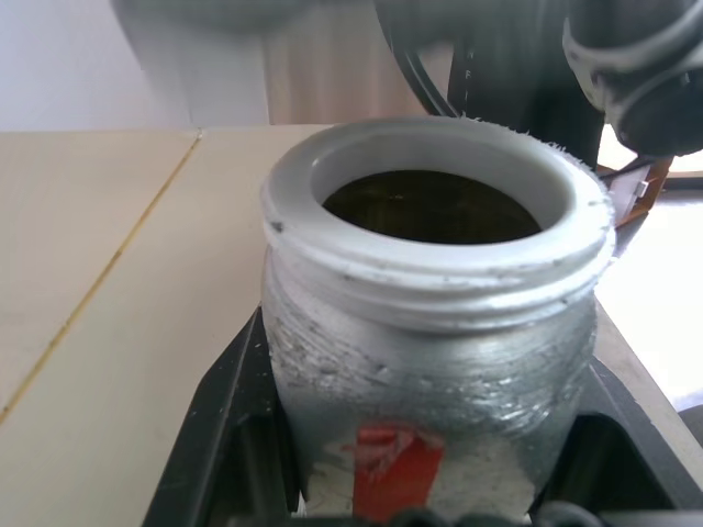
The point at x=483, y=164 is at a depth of 2.5 inches.
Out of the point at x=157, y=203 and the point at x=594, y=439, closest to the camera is the point at x=594, y=439.
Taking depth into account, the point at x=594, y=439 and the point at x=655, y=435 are 0.3 inches apart.
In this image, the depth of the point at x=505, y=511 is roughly 2.5 inches.
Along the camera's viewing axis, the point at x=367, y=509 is 2.5 inches out.
